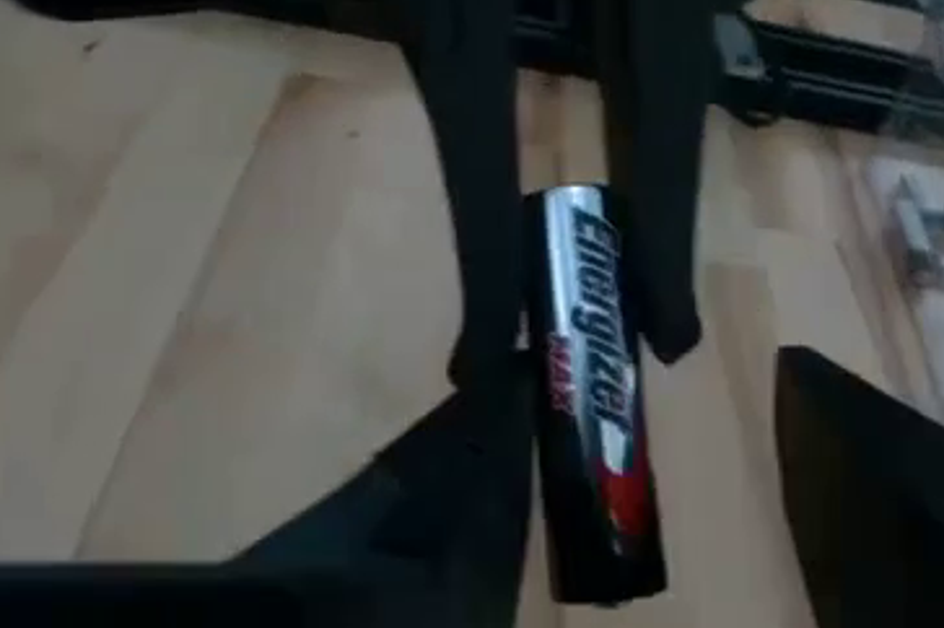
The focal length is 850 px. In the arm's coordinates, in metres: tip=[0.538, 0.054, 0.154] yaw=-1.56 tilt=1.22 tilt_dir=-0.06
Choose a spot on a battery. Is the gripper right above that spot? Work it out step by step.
Battery: pixel (582, 328)
Spot straight below the gripper: (639, 385)
Offset right in the picture ~ -0.010 m
Offset up in the picture ~ -0.001 m
Picture right, in the arm's axes = (cos(yaw), sin(yaw)) = (cos(-1.56), sin(-1.56)) = (0.011, -1.000)
Picture up, in the arm's axes = (-sin(yaw), cos(yaw)) = (1.000, 0.011)
Move = offset right * picture right + offset up * picture up = -0.010 * (0.011, -1.000) + (-0.001) * (1.000, 0.011) = (-0.001, 0.010) m
Goal = tip + move = (0.538, 0.054) + (-0.001, 0.010) = (0.537, 0.064) m
Distance to move = sqrt((-0.001)**2 + 0.010**2) = 0.010 m
Lined up (within 0.02 m)? 0.010 < 0.02, so yes
